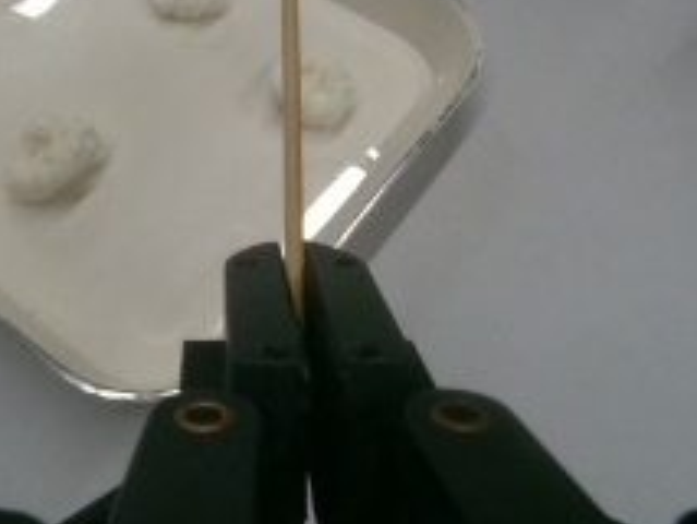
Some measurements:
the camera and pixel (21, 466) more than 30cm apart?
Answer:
No.
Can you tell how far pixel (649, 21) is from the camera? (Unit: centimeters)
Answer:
24.3cm.
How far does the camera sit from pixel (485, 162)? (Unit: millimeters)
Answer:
207mm.
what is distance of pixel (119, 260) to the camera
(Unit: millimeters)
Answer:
171mm.
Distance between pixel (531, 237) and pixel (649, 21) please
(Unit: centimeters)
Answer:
9.5cm.
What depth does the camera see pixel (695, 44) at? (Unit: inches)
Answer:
9.5in.
